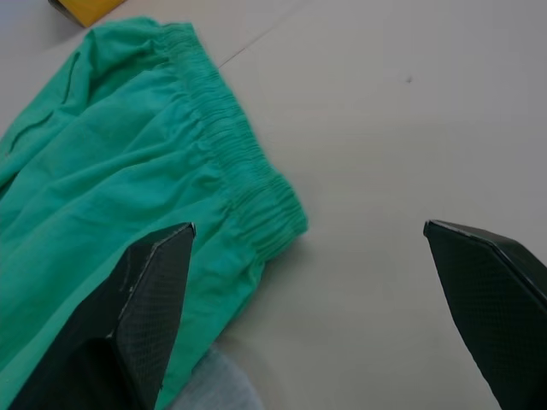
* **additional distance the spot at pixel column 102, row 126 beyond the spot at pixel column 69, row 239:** 4.6 centimeters
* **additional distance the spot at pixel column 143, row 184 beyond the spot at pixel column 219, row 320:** 2.4 centimeters
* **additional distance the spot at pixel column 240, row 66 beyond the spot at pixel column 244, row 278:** 12.2 centimeters
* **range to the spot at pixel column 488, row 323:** 7.2 centimeters
